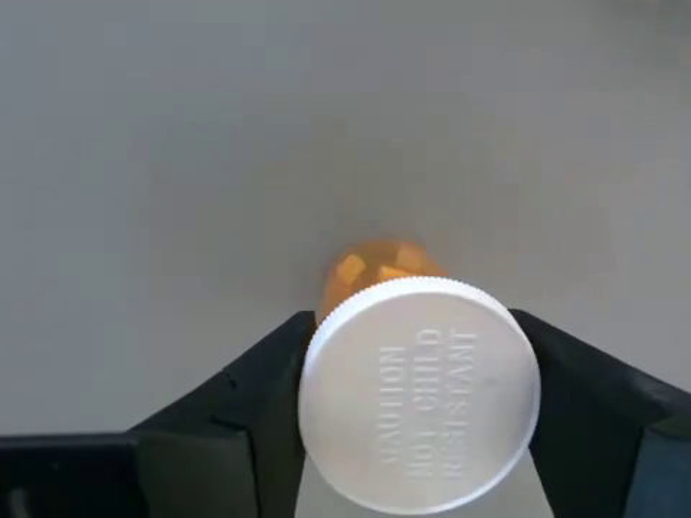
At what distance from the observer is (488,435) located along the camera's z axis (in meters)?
0.080

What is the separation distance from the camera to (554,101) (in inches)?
5.23

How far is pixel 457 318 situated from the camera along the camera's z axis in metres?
0.076

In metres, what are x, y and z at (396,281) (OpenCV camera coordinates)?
(0.009, 0.004, 0.078)

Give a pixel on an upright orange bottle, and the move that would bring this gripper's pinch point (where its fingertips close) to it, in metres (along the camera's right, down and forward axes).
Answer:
(419, 392), offset (-0.006, 0.004, -0.029)

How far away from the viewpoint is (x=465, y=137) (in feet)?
0.447

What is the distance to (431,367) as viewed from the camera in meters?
0.078

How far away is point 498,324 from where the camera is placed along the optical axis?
76 mm

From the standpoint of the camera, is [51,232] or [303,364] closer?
[303,364]

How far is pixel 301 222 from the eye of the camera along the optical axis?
5.68 inches

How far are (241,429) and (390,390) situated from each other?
0.028m

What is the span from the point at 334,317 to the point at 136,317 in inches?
3.91

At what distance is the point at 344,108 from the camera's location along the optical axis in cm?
13.6

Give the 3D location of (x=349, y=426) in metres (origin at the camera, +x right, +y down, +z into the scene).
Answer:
(0.001, 0.028, 0.080)

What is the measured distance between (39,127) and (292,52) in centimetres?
7.8

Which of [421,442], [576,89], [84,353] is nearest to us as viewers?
[421,442]

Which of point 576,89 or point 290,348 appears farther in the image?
point 576,89
